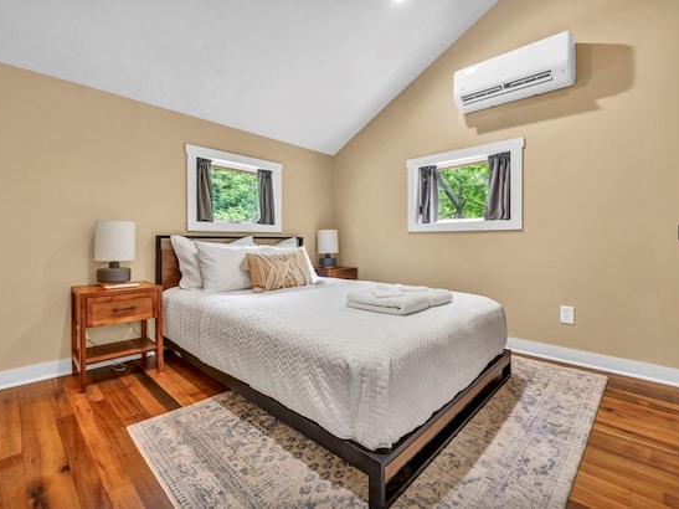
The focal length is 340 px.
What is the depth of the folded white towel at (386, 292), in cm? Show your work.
Edge pixels: (372, 292), (404, 291)
Actual span ≈ 19.2 cm
Span in pixels = √((404 − 372)² + (292 − 291)²) = 32 px
Distance = focal length × actual span / span in pixels = 340 × 19.2 / 32 = 204.0 cm
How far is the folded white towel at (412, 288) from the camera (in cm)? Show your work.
Edge pixels: (395, 287), (429, 290)
Actual span ≈ 22.8 cm
Span in pixels = √((429 − 395)² + (290 − 287)²) = 34 px
Distance = focal length × actual span / span in pixels = 340 × 22.8 / 34 = 228.0 cm
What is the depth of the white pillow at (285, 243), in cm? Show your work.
Edge pixels: (274, 245), (298, 244)
Actual span ≈ 27.0 cm
Span in pixels = √((298 − 274)² + (245 − 244)²) = 24 px
Distance = focal length × actual span / span in pixels = 340 × 27.0 / 24 = 382.5 cm
